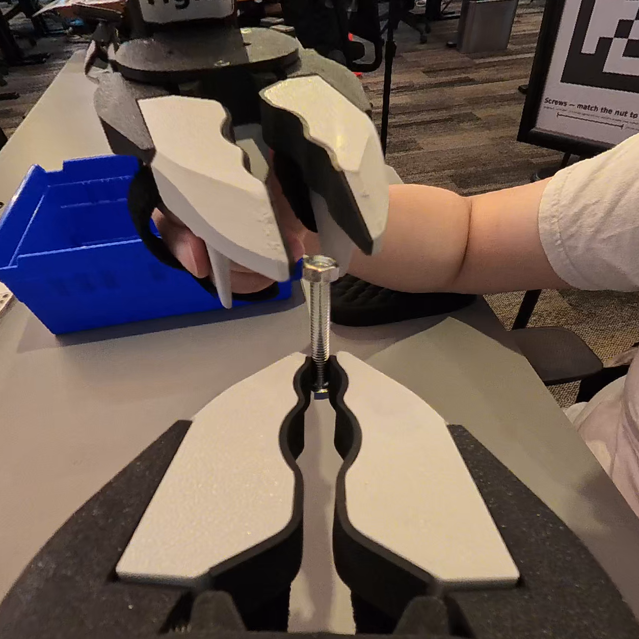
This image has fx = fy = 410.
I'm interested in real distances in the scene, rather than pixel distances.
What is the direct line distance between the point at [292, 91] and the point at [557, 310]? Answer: Roughly 1.603 m.
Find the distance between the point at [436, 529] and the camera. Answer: Roughly 0.066 m.
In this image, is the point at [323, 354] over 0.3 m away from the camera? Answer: No.
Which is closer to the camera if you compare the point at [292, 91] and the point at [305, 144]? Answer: The point at [305, 144].
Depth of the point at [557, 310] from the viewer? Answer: Roughly 1.505 m.
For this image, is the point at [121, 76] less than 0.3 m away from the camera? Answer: Yes.
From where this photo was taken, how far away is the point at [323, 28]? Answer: Roughly 1.918 m.
